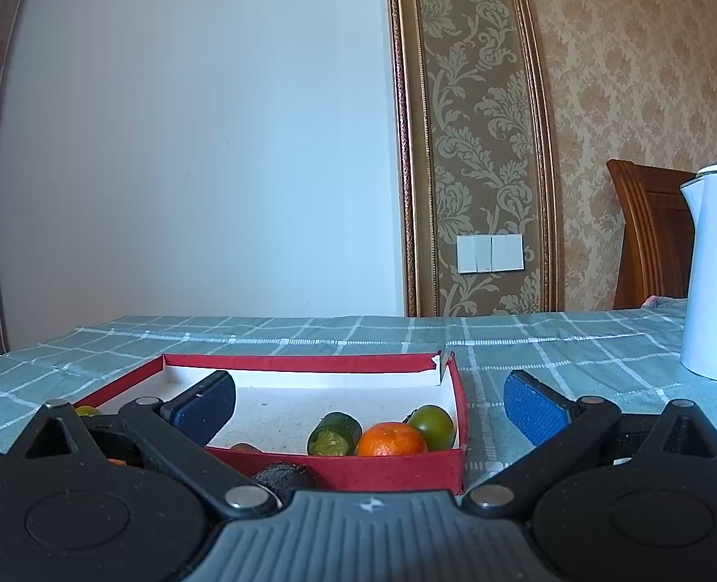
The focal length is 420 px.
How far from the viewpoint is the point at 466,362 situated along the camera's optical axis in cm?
48.1

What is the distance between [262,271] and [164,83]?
0.58 metres

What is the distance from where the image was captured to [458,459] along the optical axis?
0.22m

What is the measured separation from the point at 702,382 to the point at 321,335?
0.53m

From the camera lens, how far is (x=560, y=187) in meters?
1.00

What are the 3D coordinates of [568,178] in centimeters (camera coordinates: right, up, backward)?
(57.6, 30.7, -101.5)

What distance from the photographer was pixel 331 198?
1002 mm

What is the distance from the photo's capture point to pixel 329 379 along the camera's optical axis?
0.42 meters

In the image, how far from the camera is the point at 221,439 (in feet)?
1.02

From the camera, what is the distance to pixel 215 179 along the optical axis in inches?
38.29

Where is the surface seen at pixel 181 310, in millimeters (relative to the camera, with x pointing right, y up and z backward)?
(-454, -53, -1001)

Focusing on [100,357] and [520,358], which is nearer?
[520,358]

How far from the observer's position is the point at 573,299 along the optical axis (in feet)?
3.46

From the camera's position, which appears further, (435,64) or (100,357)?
(435,64)

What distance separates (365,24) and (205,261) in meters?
0.75

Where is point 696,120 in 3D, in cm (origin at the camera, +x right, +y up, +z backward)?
(121.7, 60.3, -104.1)

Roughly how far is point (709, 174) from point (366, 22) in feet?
3.08

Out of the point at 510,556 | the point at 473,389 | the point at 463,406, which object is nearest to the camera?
the point at 510,556

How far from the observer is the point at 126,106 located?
92.4cm

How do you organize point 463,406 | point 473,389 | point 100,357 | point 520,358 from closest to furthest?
1. point 463,406
2. point 473,389
3. point 520,358
4. point 100,357

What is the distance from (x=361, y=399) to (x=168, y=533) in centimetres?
35.0

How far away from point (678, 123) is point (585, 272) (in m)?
0.70

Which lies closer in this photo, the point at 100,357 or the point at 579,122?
the point at 100,357
